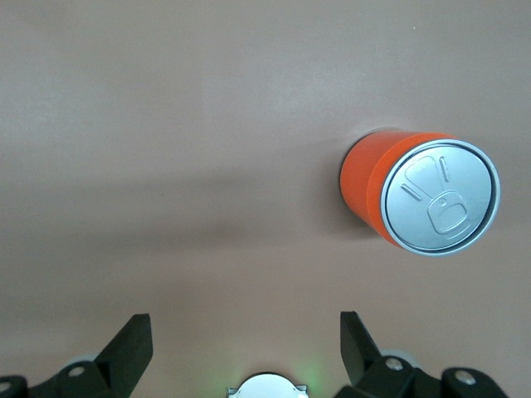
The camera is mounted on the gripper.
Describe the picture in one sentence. An orange can with a silver pull-tab top stands on a plain greyish-beige surface, with black gripper fingers at the bottom edge of the view.
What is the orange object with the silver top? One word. Can
How far does the TCP still need to travel forward to reach the level of the grey lid at (439, 197)? No need to be exact. 28 cm
If the gripper moves 77 cm in the direction it points, is it still short of the orange can at (364, 187), or not? True or false? False
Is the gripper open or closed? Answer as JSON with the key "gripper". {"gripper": "open"}
Where does the orange can at (364, 187) sit, left or right, with respect to the gripper? Right
Operator question: how far should I jog the arm left/right and up/down to center on the grey lid at (439, 197)? No need to be exact. 25 cm to the right, 3 cm up
